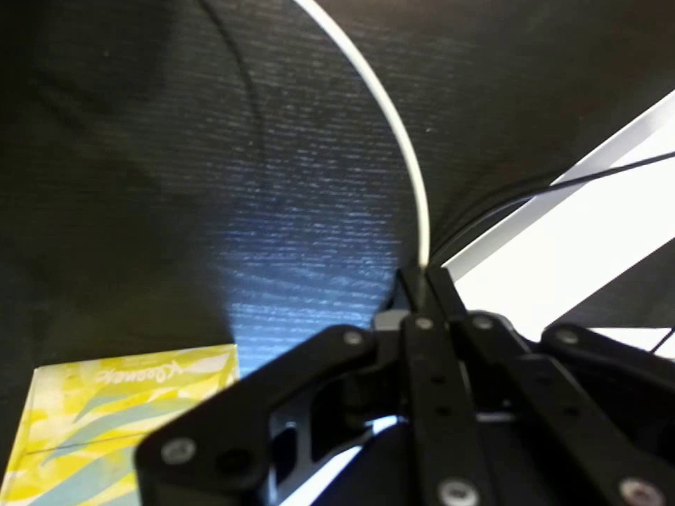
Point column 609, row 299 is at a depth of 39cm.
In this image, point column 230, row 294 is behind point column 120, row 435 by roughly 4cm.
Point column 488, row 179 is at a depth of 30cm.
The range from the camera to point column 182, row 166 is 24cm.
